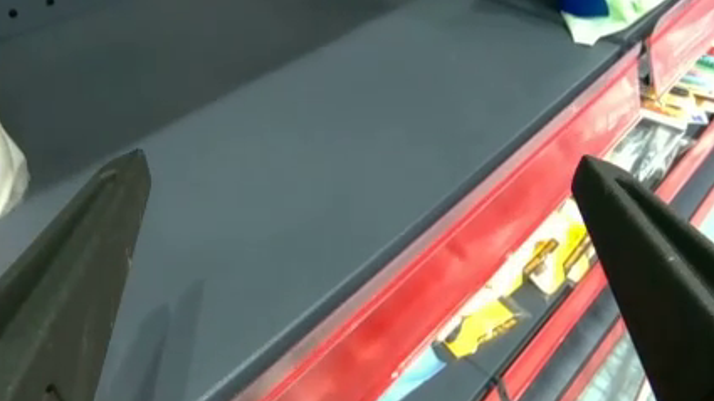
How far away does the point at 521,175 sit from the point where this was shot? 282 millimeters
Work out how far the point at 514,230 is from the camera's viewpoint. 291 millimeters
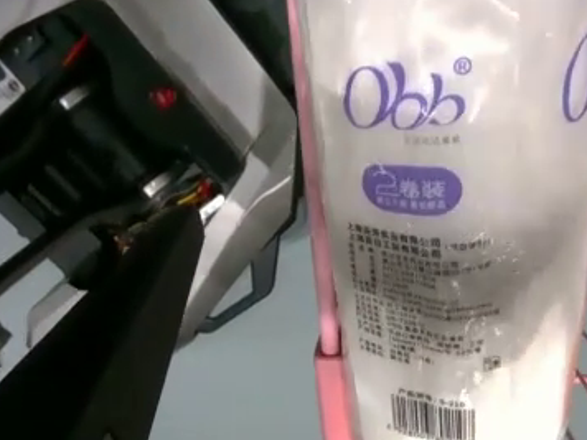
How far away does the point at 284,139 sit from the point where this was shot? 704 millimeters
Work out how far the point at 136,165 is from the camera's viewpoint. 767 millimeters
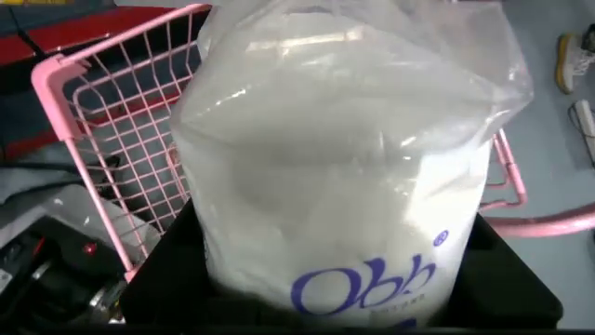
How far away does the point at 534,169 sit from the point where this was shot? 1366 millimeters
Work out how far the point at 45,28 is from the camera's viewpoint. 527 millimeters
